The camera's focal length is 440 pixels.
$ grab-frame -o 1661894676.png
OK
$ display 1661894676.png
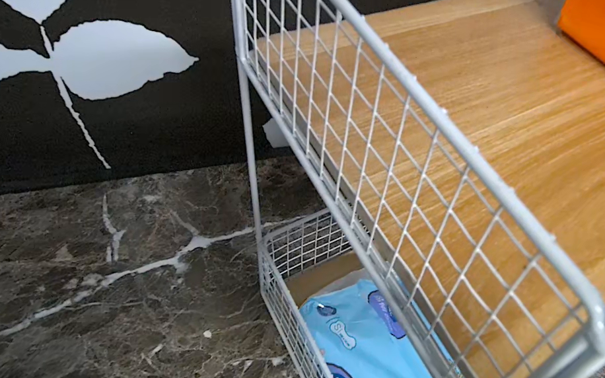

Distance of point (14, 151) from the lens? approximately 19.5 in
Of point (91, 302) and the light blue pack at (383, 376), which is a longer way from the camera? point (91, 302)
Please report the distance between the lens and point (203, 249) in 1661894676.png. approximately 17.6 in
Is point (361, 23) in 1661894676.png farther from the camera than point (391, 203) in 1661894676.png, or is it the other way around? point (391, 203) in 1661894676.png
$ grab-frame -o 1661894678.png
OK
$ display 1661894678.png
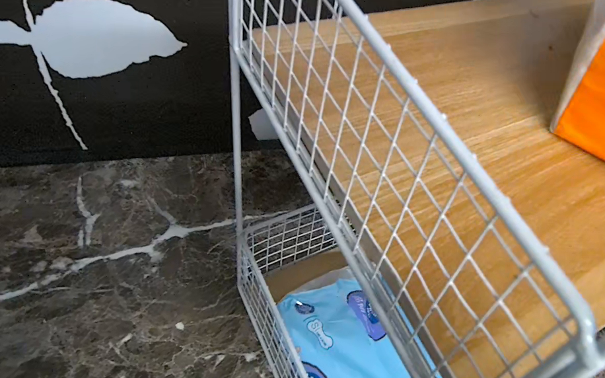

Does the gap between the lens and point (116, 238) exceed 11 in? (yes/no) yes
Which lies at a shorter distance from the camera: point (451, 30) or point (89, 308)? point (451, 30)
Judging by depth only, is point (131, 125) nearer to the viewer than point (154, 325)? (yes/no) no
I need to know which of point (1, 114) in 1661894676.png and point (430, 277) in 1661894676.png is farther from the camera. point (1, 114) in 1661894676.png
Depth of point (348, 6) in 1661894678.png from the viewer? approximately 4.8 in
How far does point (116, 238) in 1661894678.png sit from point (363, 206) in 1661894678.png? approximately 12.8 in
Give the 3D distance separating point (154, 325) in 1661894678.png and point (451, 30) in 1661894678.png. approximately 12.2 in
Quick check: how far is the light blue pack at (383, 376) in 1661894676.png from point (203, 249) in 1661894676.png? approximately 8.3 in
